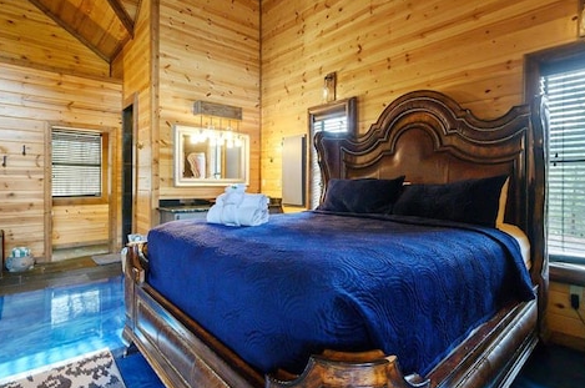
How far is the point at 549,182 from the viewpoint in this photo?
229 centimetres

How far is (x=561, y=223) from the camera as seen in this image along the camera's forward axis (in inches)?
88.7

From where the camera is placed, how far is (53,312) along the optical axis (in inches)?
126

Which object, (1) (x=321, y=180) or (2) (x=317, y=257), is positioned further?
(1) (x=321, y=180)

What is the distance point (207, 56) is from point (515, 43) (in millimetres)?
3683

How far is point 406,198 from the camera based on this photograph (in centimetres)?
255

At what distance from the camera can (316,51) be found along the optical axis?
4.21 metres

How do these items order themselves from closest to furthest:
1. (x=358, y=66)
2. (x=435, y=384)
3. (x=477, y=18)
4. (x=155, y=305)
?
1. (x=435, y=384)
2. (x=155, y=305)
3. (x=477, y=18)
4. (x=358, y=66)

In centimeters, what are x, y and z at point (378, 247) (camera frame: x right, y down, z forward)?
(37, 22, 137)

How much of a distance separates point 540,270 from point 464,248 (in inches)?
41.8

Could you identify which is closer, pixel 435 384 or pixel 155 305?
pixel 435 384

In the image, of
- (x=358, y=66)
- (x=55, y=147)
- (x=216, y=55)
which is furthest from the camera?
(x=55, y=147)

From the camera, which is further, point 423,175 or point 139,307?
point 423,175

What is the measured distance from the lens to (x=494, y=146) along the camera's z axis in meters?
2.37

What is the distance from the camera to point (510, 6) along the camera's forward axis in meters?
2.39

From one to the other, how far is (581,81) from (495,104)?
56cm

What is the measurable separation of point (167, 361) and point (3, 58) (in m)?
5.18

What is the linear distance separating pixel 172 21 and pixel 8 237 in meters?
3.68

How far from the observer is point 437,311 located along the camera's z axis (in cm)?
120

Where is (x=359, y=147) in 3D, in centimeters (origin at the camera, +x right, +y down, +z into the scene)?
(73, -49, 342)

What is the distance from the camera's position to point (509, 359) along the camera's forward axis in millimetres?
1680

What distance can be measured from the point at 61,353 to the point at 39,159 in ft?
12.5

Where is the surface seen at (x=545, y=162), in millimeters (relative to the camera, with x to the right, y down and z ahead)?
(1728, -213, 2087)
